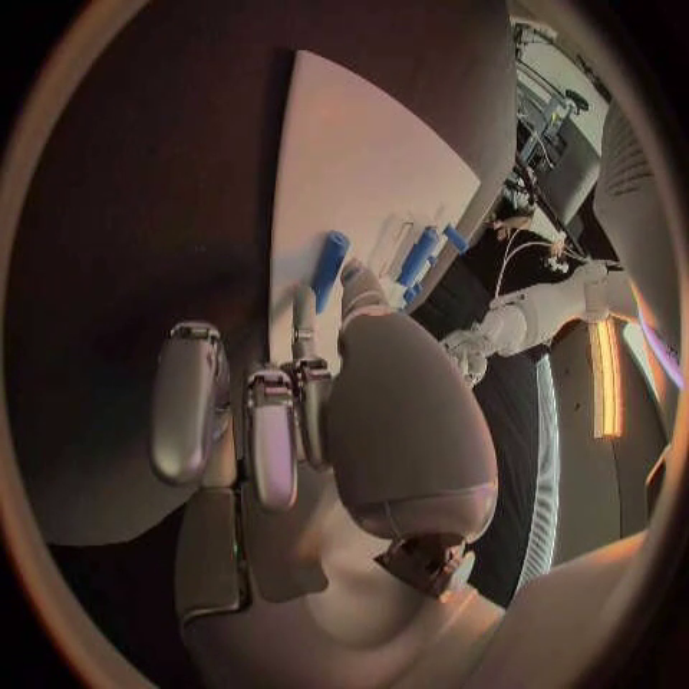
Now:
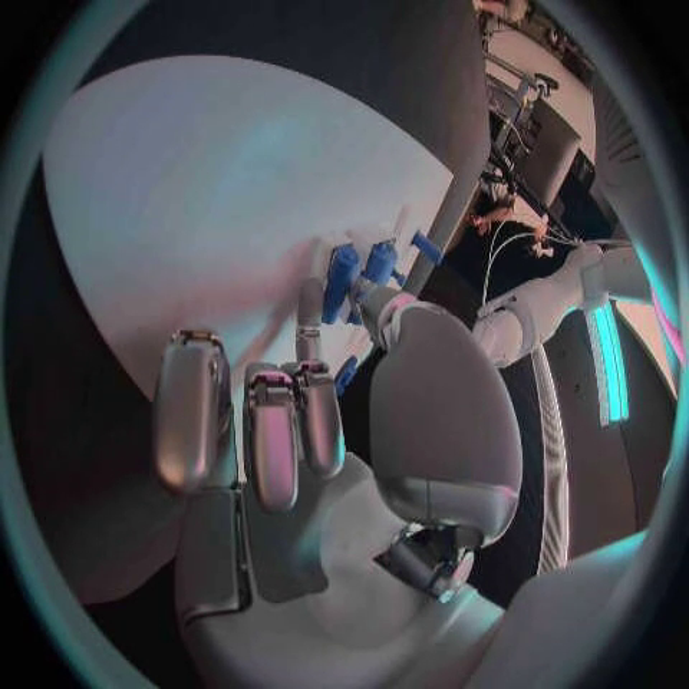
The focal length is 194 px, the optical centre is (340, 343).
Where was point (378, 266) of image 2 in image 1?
[424, 245]
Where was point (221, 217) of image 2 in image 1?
[357, 183]
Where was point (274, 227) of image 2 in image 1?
[376, 199]
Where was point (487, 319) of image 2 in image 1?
[497, 311]
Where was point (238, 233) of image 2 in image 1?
[361, 196]
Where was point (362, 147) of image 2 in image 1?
[428, 158]
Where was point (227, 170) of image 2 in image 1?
[368, 156]
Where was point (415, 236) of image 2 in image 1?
[447, 226]
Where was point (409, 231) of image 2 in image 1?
[443, 222]
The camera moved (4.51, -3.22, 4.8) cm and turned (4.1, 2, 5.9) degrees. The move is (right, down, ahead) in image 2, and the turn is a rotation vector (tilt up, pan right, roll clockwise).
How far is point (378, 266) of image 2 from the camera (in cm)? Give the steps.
In image 1: (424, 245)
Lens distortion: too large to triangulate
Depth by eye: about 13.6 cm
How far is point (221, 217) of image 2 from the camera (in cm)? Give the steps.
In image 1: (357, 183)
Lens distortion: too large to triangulate
Depth by eye: about 6.1 cm
